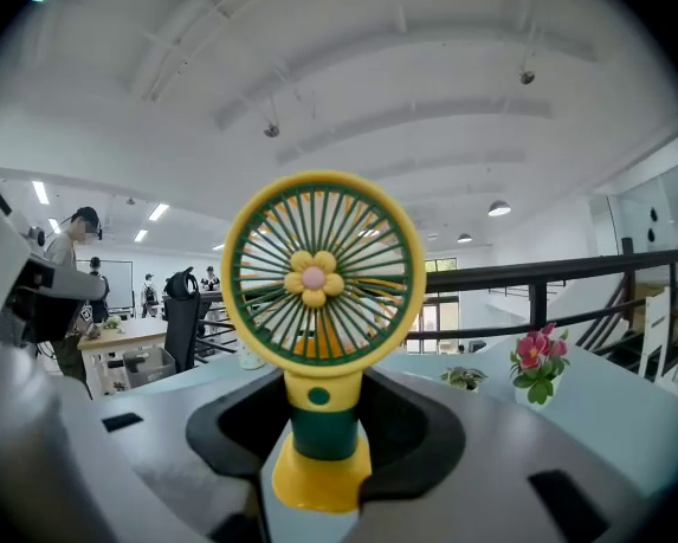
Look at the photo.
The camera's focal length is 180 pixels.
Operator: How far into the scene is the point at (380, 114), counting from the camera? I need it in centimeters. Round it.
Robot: Somewhere near 233 cm.
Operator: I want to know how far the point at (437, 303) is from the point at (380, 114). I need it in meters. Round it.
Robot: 6.32 m
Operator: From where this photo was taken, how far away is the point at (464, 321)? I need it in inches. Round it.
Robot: Approximately 216 in.
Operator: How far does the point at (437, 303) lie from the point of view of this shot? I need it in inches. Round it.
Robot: Estimated at 251 in.
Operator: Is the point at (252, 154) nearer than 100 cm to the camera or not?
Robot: No
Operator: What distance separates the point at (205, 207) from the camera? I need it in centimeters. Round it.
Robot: The point at (205, 207) sits about 199 cm away.
